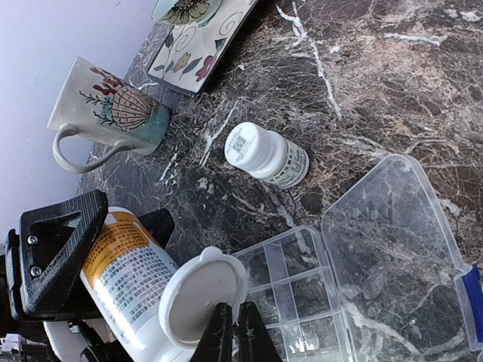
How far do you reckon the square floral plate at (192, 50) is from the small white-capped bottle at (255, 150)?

About 25.3 centimeters.

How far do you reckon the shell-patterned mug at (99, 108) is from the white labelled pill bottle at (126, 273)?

I'd say 20.9 centimeters.

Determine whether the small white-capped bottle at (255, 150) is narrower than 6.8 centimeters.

yes

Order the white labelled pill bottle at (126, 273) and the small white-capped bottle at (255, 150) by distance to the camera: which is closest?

That would be the white labelled pill bottle.

